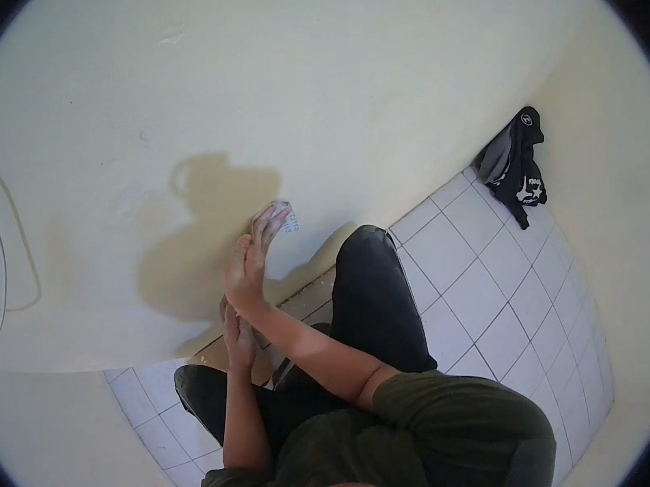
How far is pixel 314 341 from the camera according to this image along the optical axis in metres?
0.366

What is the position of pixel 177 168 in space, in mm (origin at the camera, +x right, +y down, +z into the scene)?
(-139, -73, 199)

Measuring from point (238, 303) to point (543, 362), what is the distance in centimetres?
153.2

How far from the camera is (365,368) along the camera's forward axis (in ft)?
1.169

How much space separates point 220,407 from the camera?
0.448m

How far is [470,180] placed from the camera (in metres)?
1.183

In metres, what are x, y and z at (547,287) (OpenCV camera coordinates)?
(1.279, 0.236, 0.983)

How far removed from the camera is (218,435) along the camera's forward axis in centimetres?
39.5

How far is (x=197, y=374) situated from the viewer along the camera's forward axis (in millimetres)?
504

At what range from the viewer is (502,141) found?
0.979m

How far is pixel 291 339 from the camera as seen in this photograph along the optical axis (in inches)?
14.43

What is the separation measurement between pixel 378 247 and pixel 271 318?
0.293m

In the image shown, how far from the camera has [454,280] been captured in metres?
1.043

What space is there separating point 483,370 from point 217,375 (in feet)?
3.740

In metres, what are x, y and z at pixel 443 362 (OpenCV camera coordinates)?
(0.536, 0.527, 0.939)
